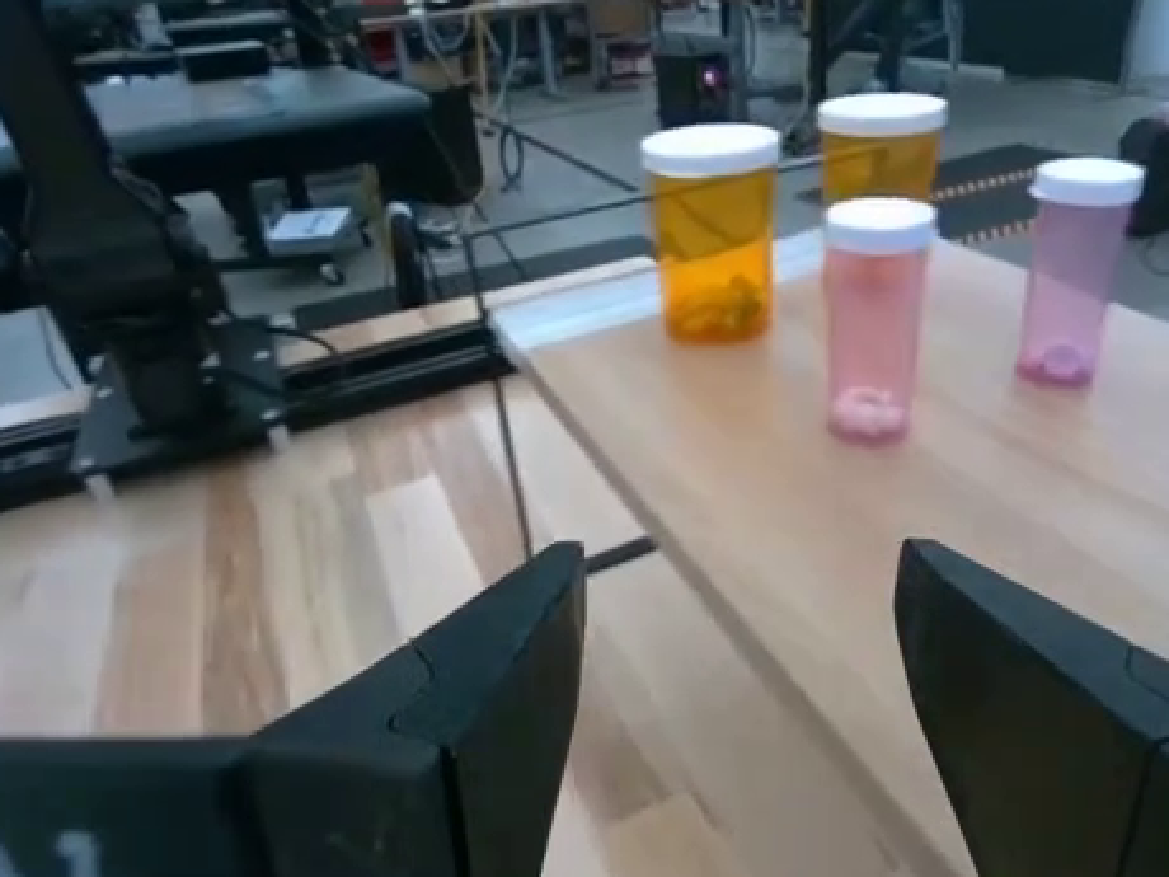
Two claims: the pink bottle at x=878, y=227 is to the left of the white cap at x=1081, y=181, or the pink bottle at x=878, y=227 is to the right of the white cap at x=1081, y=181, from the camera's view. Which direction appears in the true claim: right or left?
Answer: Left
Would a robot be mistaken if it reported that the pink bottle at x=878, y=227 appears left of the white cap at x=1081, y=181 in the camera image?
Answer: No
